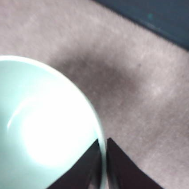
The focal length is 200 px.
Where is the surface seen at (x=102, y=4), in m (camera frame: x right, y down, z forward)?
(0.007, -0.077, 0.172)

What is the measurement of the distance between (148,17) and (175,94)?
0.213ft

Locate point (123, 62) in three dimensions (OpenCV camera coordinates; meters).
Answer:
(0.024, -0.027, 0.167)

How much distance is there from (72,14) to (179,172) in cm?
16.0

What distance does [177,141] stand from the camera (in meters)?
0.152

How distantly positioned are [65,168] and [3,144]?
0.055 meters

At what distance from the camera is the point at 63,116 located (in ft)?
0.538

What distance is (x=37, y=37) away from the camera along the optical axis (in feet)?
0.619

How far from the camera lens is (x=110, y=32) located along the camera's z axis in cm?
17.2

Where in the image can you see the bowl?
(24, 133)

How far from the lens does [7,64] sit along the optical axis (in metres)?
0.127

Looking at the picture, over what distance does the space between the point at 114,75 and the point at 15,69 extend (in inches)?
3.01

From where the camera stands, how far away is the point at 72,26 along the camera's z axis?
0.593ft

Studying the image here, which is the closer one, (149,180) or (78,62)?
(149,180)

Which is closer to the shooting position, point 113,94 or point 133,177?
point 133,177

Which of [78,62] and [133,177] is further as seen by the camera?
[78,62]

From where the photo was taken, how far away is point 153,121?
0.157 meters

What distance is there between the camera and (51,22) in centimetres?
18.6
